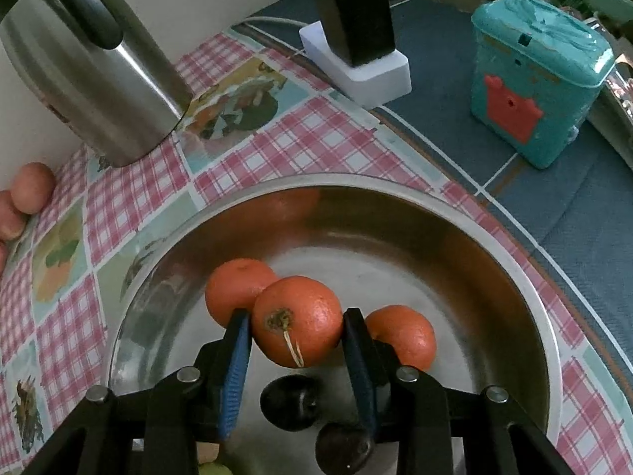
How broad is the orange fruit at (296, 319)?

1.3 in, roughly.

Give me the range from the camera to the orange fruit at (296, 319).

Roughly 4.1 in.

Any idea how far the jug at (70, 37) is from the silver bowl at (382, 243)?

That's roughly 11.1 in.

